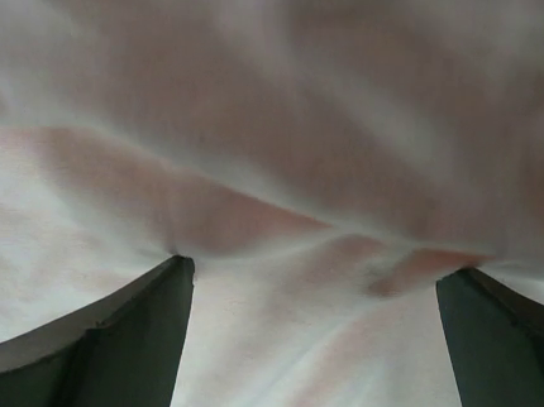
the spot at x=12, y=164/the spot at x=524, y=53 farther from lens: The spot at x=12, y=164
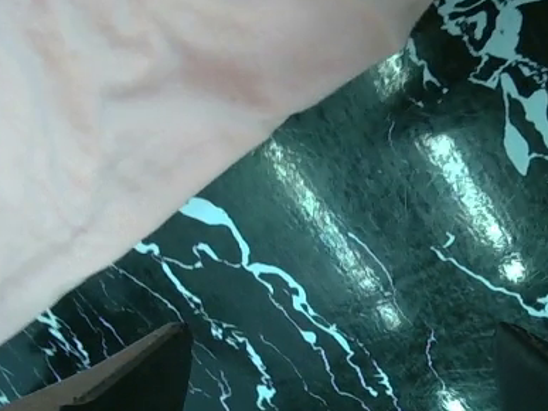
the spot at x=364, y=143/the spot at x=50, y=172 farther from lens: The spot at x=50, y=172
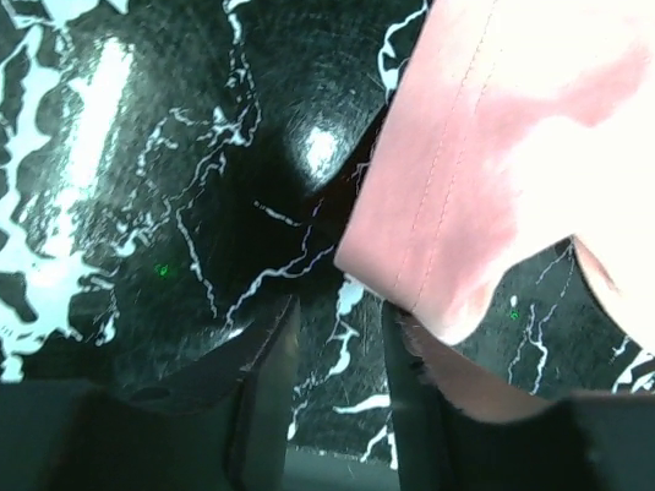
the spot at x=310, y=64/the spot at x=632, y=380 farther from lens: The spot at x=632, y=380
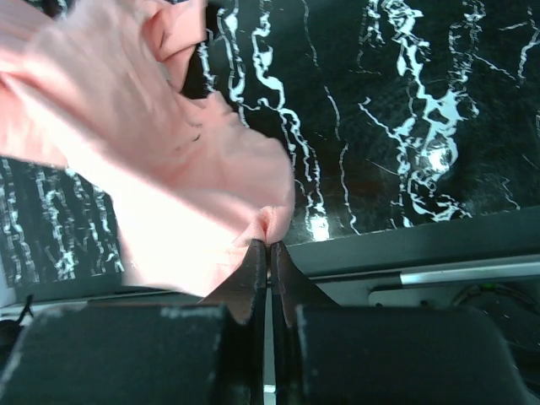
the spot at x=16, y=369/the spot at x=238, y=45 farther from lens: The spot at x=238, y=45
